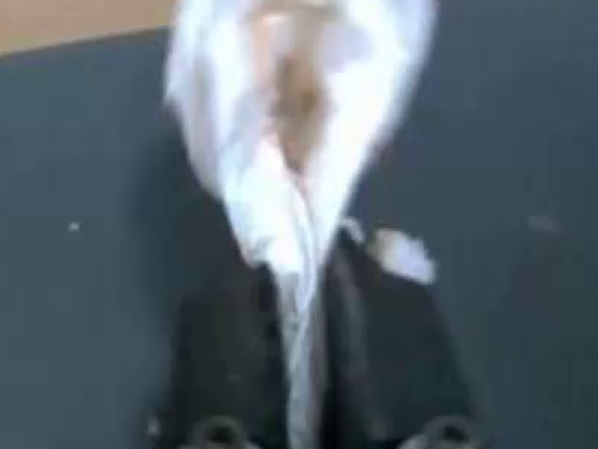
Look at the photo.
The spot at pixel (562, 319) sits 0.118 m from the camera.
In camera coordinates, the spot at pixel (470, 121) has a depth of 0.145 m.
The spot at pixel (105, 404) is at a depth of 0.108 m.
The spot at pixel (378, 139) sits 0.133 m from the camera.
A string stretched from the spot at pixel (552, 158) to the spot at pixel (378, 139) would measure 0.033 m.
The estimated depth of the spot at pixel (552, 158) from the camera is 0.139 m.
